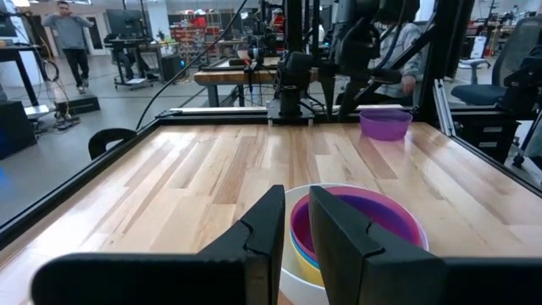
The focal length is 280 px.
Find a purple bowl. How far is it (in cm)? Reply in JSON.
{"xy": [377, 130], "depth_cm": 65.9}
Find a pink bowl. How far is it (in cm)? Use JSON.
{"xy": [381, 208], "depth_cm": 30.9}
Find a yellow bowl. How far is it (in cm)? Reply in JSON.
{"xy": [311, 272], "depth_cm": 23.5}
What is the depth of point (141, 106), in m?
3.873
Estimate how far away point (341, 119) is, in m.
0.777
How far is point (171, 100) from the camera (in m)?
3.682
